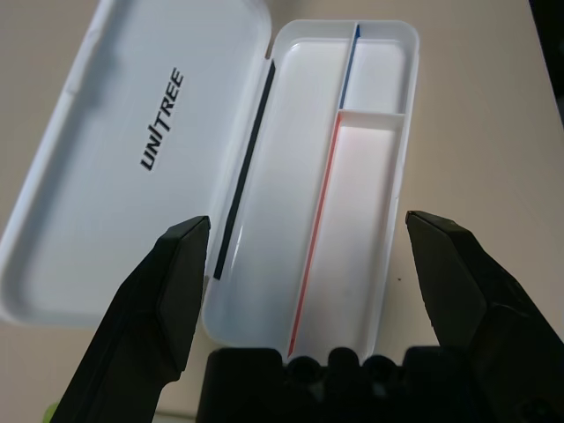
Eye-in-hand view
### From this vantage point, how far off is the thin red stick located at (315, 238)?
Around 18.5 centimetres.

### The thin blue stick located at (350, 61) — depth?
Around 21.2 centimetres.

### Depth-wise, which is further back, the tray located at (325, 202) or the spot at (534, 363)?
The tray located at (325, 202).

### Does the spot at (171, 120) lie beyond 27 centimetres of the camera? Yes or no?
No.

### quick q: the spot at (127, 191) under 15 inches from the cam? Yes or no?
Yes.

